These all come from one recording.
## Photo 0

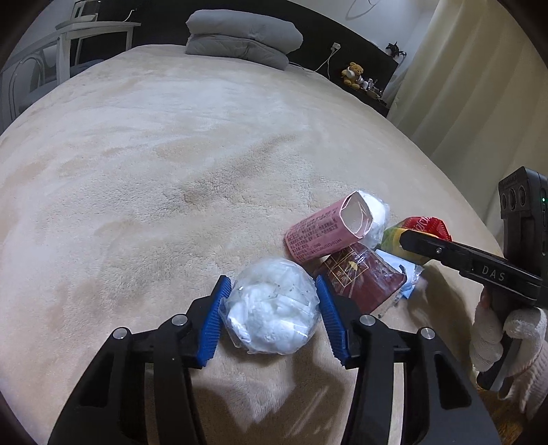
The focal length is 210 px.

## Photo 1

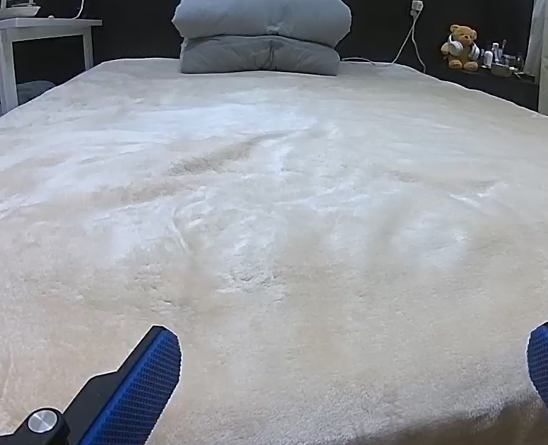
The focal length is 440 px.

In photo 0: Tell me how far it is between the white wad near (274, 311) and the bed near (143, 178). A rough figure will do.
14 cm
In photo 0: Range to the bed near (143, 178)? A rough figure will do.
14 cm
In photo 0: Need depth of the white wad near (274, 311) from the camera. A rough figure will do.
8 cm
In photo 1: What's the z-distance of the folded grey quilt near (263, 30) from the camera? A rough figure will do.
155 cm
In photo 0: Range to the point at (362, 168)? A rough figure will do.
30 cm
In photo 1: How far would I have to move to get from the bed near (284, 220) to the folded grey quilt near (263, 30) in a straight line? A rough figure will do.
138 cm
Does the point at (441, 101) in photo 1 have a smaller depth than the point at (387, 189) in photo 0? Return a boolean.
False
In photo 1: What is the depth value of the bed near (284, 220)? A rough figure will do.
39 cm
